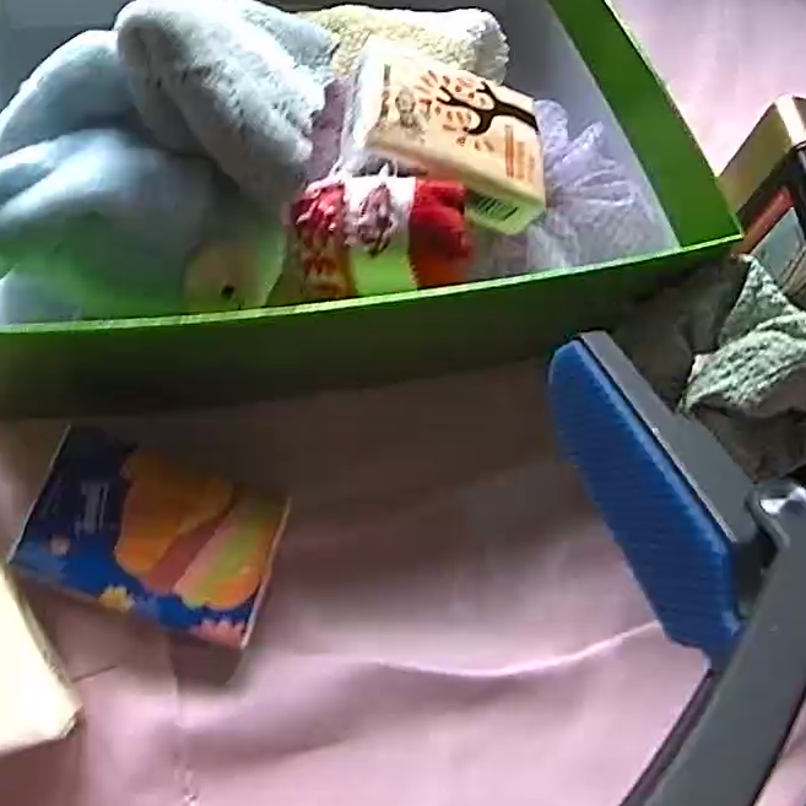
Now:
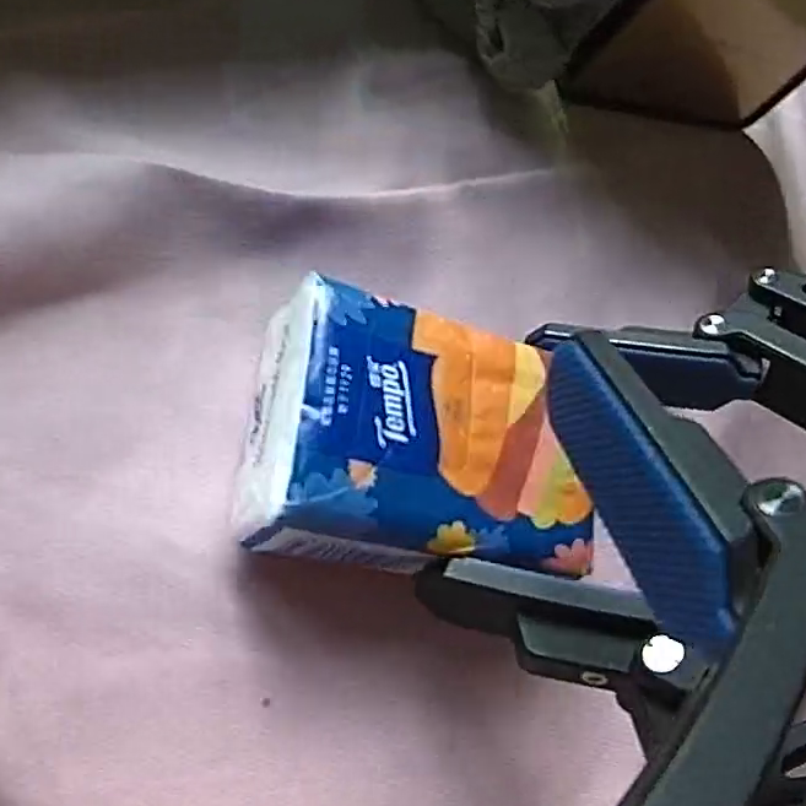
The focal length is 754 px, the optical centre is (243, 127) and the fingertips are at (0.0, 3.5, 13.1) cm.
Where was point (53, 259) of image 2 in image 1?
[314, 728]
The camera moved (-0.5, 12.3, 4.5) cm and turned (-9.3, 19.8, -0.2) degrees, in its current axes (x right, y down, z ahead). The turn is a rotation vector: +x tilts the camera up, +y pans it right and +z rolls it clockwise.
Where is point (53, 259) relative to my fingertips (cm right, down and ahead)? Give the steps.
In image 1: (314, 728)
Lens distortion: too large to triangulate
Estimated depth ≈ 15.1 cm
Right of the camera = (x - centre x) * depth / focal length = (53 - 243) * 15.1 / 754 = -3.8 cm
Down from the camera = (y - centre y) * depth / focal length = (259 - 127) * 15.1 / 754 = 2.6 cm
From the fingertips = (right, down, depth) - fingertips = (-3.8, 2.6, 15.1) - (0.0, 3.5, 13.1) = (-3.8, -0.9, 2.0) cm
Between the fingers? no
